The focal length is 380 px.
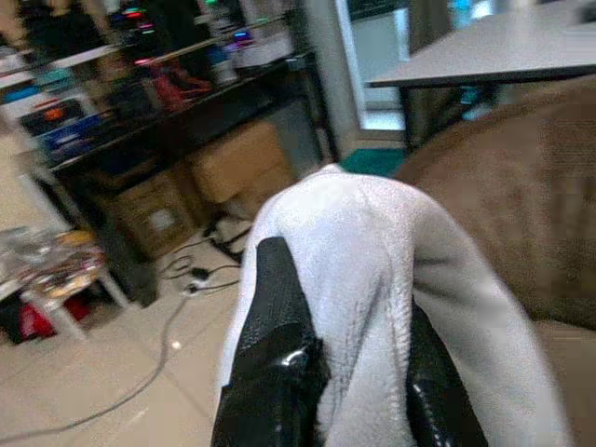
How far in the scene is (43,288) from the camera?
1.38 m

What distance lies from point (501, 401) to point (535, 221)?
0.58 m

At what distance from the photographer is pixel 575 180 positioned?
549 millimetres

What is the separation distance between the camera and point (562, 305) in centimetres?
61.3

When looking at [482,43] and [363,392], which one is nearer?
[363,392]

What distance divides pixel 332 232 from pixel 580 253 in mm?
647

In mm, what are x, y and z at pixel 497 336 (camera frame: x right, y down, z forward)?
(53, 31, 101)

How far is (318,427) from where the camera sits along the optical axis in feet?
0.20

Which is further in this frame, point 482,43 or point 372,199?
point 482,43

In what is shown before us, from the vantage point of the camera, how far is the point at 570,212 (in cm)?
55.8

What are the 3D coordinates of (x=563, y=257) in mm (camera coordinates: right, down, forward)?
(406, 56, 579)

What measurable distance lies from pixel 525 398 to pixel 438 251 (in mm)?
46

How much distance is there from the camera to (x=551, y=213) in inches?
22.47

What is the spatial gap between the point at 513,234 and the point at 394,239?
0.62 meters

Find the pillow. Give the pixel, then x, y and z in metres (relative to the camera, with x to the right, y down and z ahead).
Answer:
[521, 186], at (0.344, -0.053, 0.581)

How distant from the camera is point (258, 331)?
0.215ft

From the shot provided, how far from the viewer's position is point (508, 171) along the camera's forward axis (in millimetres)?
586

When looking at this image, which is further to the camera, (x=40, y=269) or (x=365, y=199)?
(x=40, y=269)
